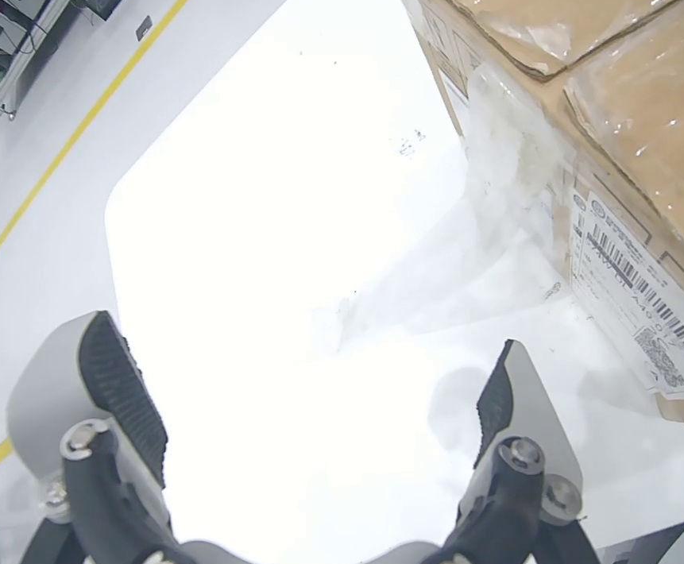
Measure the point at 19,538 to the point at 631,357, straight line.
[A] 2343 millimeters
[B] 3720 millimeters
[A] 2343 millimeters

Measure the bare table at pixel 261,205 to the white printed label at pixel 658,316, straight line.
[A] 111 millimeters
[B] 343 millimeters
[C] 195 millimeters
[B] 343 millimeters

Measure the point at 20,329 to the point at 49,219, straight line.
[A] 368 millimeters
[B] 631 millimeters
[B] 631 millimeters

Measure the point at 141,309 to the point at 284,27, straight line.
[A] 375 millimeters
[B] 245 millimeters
[A] 375 millimeters

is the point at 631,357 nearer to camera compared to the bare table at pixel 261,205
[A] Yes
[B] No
[A] Yes

